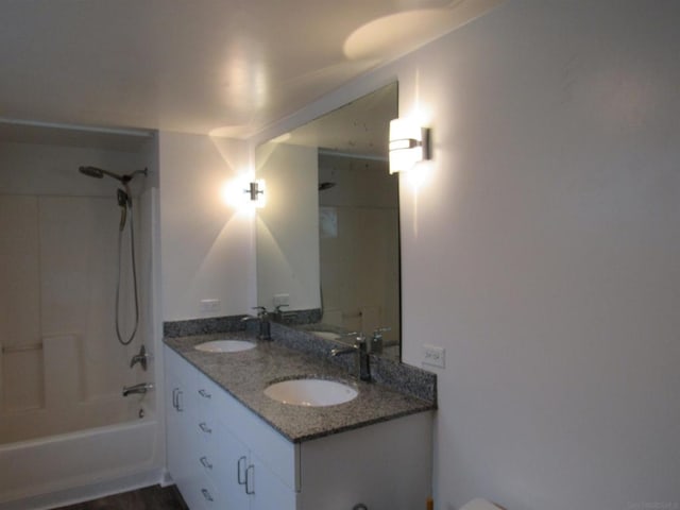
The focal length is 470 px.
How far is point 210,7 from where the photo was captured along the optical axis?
1471 mm

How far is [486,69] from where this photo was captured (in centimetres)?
156

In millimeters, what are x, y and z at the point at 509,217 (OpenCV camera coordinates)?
(538, -120, 1498)

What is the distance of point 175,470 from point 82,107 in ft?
7.16

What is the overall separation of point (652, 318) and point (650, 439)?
29 centimetres

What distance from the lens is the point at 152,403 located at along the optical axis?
3.22 m

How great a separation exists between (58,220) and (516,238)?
3401 millimetres

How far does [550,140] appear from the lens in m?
1.36

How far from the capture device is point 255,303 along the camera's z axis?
10.9ft

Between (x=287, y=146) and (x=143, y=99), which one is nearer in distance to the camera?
(x=143, y=99)

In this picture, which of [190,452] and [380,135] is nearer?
[380,135]

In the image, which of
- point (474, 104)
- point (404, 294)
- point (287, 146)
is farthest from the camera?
point (287, 146)

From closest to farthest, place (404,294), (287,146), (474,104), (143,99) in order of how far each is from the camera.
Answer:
(474,104) < (404,294) < (143,99) < (287,146)

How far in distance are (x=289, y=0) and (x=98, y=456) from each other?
2.83 m

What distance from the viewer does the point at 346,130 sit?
7.67 ft

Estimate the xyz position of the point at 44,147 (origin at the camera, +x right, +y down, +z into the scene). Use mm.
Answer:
(-2170, -791, 3463)

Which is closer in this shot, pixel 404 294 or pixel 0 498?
pixel 404 294

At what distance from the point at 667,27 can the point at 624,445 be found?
1.02 metres

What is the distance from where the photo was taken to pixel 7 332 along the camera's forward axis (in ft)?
11.2

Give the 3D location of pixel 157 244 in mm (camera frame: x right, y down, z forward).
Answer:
(-1181, -65, 3059)

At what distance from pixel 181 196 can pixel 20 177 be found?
1.31m

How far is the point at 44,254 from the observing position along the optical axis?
353 centimetres

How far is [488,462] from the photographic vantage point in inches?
62.5
